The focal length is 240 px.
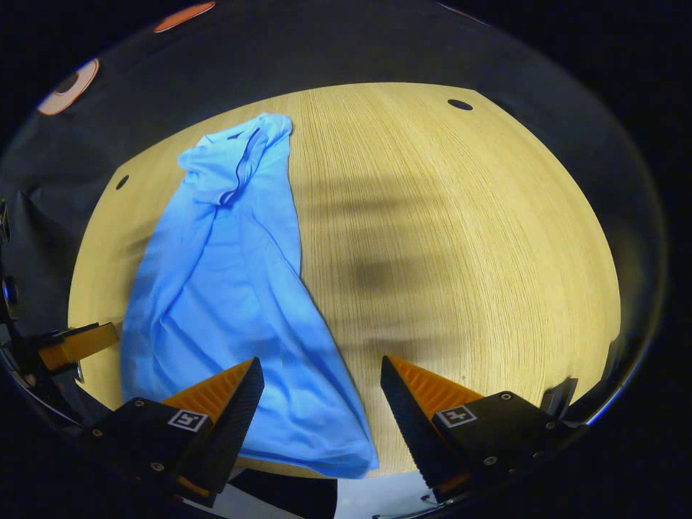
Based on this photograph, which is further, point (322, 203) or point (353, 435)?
point (322, 203)

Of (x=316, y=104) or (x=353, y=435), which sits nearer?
(x=353, y=435)

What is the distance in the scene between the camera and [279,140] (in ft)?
0.993

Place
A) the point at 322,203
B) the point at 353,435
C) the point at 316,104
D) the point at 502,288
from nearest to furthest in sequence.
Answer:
the point at 353,435 < the point at 502,288 < the point at 322,203 < the point at 316,104

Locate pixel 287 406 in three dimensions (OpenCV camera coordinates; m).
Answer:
(-0.047, 0.148, 0.161)

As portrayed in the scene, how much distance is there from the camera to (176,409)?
0.055m

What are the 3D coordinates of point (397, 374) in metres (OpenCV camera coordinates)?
(0.033, 0.076, 0.118)

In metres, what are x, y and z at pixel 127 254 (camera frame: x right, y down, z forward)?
(-0.360, -0.013, 0.255)

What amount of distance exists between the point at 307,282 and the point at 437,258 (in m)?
0.128

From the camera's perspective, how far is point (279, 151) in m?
0.295

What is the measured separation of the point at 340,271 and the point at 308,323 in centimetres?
6.2

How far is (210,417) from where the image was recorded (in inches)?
2.45

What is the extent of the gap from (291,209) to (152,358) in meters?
0.266

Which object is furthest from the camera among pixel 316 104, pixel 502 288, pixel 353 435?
pixel 316 104

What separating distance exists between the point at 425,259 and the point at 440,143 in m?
0.216

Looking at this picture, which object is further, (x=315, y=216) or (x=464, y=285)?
(x=315, y=216)

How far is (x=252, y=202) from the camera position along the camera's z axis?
252 millimetres

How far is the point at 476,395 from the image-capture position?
0.082m

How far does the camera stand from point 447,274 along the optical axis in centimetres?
20.4

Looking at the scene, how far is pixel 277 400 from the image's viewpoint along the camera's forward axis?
0.164 m

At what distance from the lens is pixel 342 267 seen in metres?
0.216

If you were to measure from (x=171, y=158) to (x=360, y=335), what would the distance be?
0.535 meters

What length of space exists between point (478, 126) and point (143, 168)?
2.465 feet
